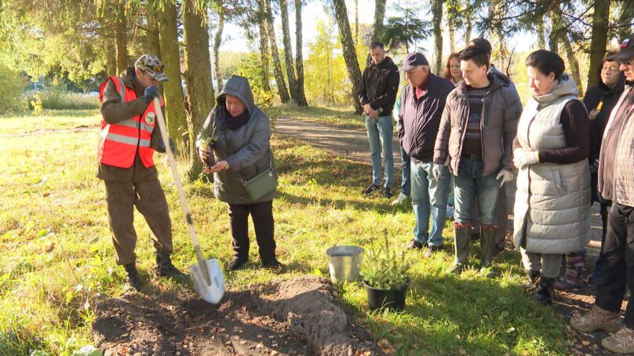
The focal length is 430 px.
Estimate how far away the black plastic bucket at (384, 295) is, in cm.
327.1
